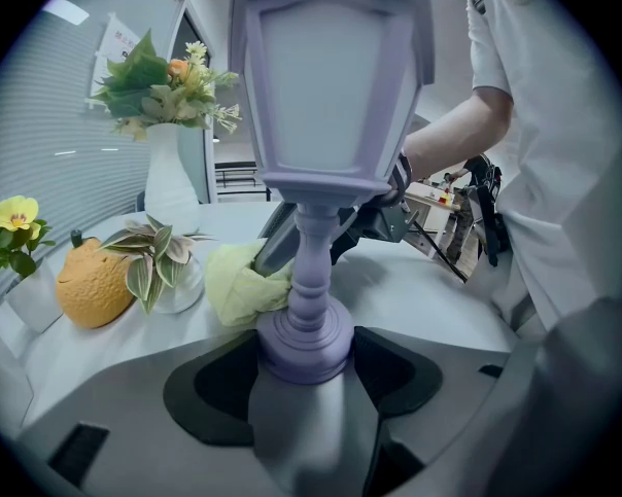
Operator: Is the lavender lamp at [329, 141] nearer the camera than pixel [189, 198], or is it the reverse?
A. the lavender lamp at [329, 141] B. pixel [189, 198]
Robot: A. the lavender lamp at [329, 141]
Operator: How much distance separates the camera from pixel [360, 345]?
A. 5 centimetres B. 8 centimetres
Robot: B. 8 centimetres
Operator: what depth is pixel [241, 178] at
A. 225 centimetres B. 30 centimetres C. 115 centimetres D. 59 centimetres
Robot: A. 225 centimetres
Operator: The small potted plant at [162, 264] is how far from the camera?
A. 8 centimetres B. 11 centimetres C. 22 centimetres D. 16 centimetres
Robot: A. 8 centimetres
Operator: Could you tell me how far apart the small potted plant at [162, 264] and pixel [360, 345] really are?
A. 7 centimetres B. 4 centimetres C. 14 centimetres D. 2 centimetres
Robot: C. 14 centimetres
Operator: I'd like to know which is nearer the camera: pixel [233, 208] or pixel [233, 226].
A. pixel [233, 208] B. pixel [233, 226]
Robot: B. pixel [233, 226]
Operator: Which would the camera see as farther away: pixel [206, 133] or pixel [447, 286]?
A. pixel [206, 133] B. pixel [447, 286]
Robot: A. pixel [206, 133]
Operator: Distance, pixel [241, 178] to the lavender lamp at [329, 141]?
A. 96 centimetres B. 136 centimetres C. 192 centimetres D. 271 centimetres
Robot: D. 271 centimetres
